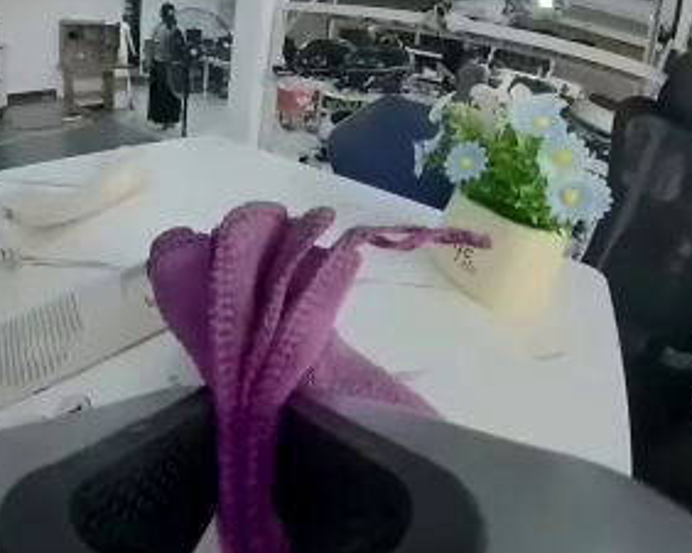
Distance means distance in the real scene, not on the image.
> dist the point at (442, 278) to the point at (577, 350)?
13.6 cm
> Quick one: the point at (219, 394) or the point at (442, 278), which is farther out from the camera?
the point at (442, 278)
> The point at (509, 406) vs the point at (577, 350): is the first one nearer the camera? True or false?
true
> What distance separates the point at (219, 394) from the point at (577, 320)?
36.6 cm
